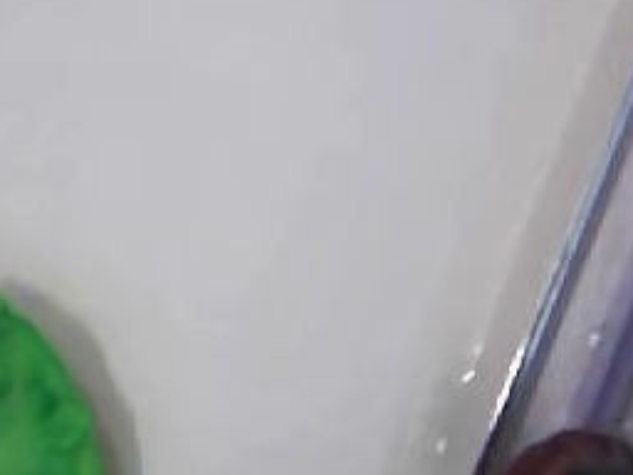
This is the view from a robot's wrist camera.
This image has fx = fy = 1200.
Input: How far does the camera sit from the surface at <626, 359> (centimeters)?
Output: It's about 32cm away.
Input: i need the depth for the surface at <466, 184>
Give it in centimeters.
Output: That's 33cm.
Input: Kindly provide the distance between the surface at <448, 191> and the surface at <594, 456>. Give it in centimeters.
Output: Estimated: 9cm.
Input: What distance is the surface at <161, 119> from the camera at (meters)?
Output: That's 0.34m.
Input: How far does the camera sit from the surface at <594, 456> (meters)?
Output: That's 0.27m.
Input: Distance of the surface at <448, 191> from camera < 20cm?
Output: nope
